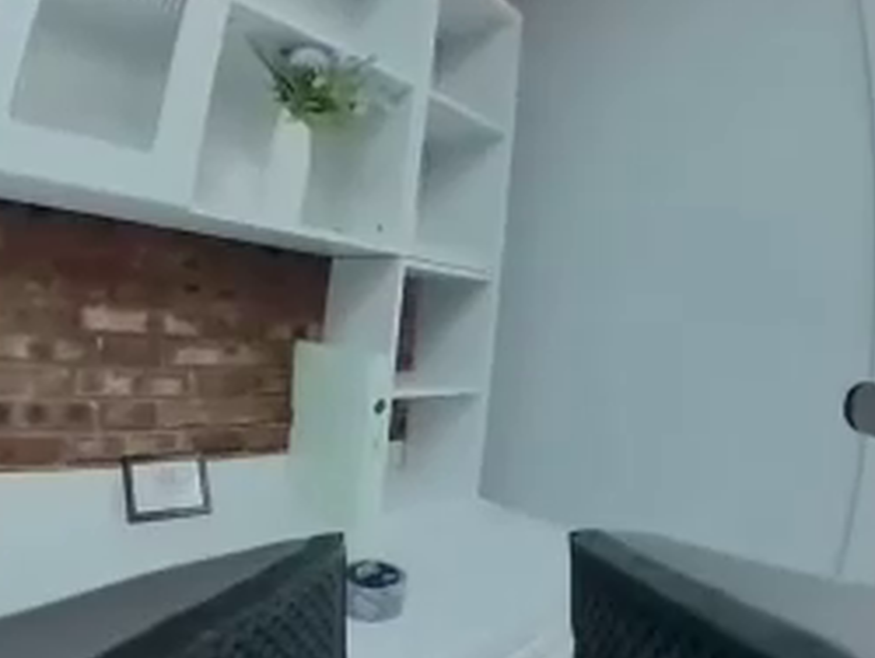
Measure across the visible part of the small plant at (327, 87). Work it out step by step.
Real size ≈ 15.5 cm
Endpoints: (274, 87), (365, 87)
Size in the image = 365 − 274 = 91 px
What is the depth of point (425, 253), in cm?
101.9
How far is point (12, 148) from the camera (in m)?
0.491
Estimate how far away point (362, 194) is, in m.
1.049
